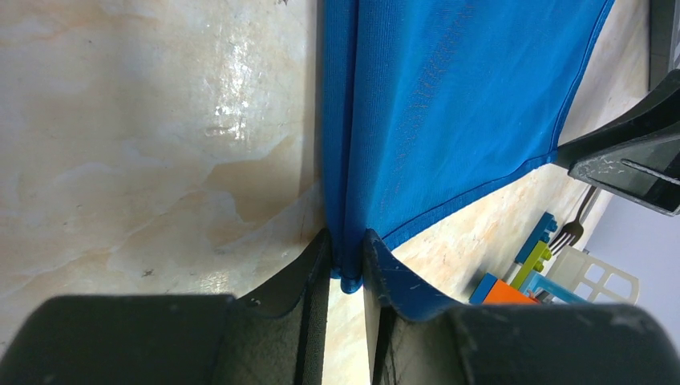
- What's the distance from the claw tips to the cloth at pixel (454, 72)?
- 3.6 in.
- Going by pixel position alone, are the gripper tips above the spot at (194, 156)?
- No.
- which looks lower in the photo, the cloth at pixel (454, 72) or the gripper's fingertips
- The gripper's fingertips.
